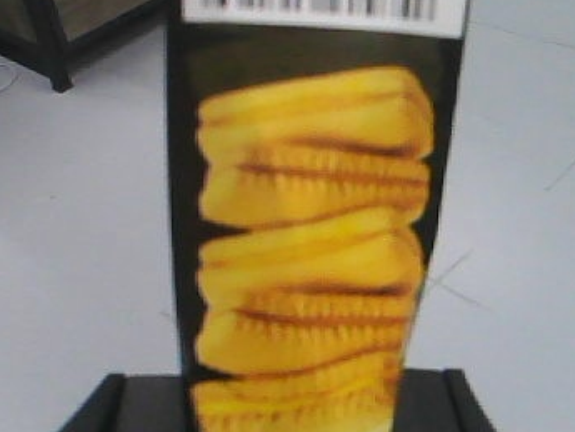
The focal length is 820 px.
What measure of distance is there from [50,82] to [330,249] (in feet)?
8.221

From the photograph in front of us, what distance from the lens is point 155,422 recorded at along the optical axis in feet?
0.328

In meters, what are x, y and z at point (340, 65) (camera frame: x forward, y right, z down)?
(0.076, 0.005, -0.014)

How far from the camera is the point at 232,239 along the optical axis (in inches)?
3.12

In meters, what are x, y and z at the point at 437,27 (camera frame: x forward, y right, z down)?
(0.077, 0.014, -0.018)

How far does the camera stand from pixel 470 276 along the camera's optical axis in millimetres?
1640

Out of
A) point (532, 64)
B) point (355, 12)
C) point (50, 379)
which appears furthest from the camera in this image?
point (532, 64)

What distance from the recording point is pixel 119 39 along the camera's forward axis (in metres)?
2.625

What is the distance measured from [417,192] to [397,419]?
31 millimetres

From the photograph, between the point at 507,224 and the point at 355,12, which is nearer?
the point at 355,12

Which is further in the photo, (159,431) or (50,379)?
(50,379)

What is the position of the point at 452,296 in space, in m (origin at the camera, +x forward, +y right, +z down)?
(1.604, 0.321, 0.157)

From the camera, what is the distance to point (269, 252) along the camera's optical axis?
0.259ft

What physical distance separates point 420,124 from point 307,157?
0.038ft

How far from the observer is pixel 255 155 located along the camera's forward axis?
77 millimetres

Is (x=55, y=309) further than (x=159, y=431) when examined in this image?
Yes

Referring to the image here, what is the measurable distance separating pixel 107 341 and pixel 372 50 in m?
1.615

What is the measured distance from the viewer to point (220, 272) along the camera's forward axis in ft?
0.264

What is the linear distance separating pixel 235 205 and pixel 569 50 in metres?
2.355

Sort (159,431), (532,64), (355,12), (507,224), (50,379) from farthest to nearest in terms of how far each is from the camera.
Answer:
(532,64) > (507,224) > (50,379) > (159,431) > (355,12)

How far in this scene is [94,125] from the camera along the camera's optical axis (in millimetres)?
2263

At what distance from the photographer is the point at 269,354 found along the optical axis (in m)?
0.083
